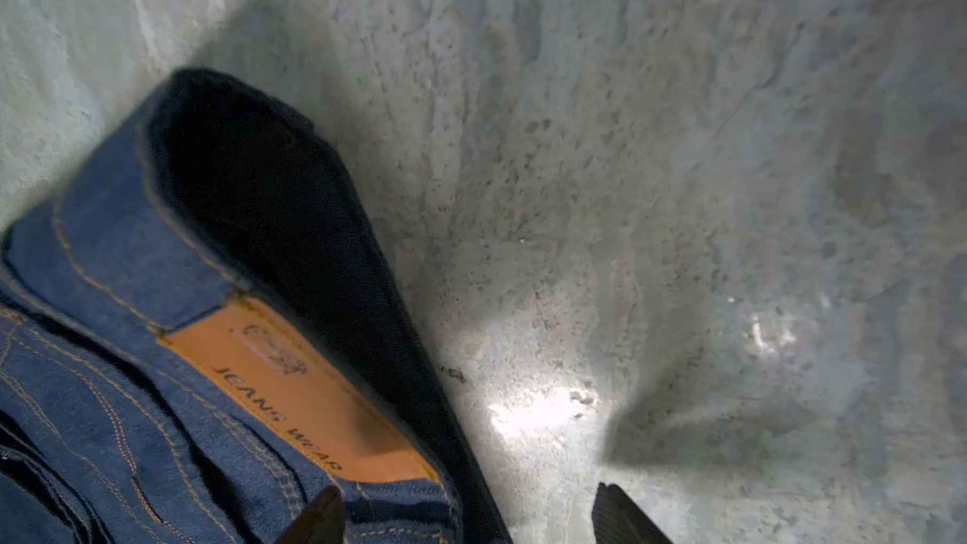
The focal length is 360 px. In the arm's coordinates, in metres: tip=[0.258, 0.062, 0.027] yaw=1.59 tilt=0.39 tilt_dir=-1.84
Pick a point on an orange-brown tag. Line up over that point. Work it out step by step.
Orange-brown tag: at (234, 363)
Spot straight below the gripper: (489, 444)
Offset right in the picture ≈ -0.056 m
Offset up in the picture ≈ 0.035 m
Picture right, in the arm's axes = (cos(yaw), sin(yaw)) = (cos(1.59), sin(1.59)) = (-0.019, 1.000)
Picture up, in the arm's axes = (-sin(yaw), cos(yaw)) = (-1.000, -0.019)
Move = offset right · picture right + offset up · picture up = -0.056 · (-0.019, 1.000) + 0.035 · (-1.000, -0.019) = (-0.034, -0.057) m
Target = tip + move = (0.258, 0.062) + (-0.034, -0.057) = (0.224, 0.005) m
Length of the move = √((-0.034)² + (-0.057)²) = 0.066 m
Lined up already (within 0.02 m)? 0.066 ≥ 0.02, so no
